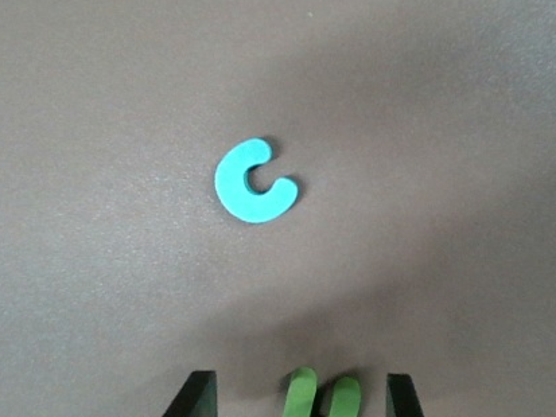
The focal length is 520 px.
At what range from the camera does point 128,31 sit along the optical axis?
0.167 metres

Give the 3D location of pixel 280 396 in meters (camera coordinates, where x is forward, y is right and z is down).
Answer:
(0.173, 0.001, 0.062)

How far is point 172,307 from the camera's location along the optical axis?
174mm

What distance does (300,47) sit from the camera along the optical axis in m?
0.162

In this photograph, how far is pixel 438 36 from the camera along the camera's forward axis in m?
0.157

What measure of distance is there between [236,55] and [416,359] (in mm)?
113

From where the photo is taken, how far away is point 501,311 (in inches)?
6.38

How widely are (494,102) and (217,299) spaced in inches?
4.26

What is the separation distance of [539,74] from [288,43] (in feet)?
0.256

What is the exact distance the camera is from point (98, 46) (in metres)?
0.169

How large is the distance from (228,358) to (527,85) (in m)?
0.130

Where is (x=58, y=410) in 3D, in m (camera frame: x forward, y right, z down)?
(0.182, -0.073, 0.068)

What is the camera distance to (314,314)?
169mm

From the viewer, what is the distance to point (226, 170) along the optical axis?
16.1cm
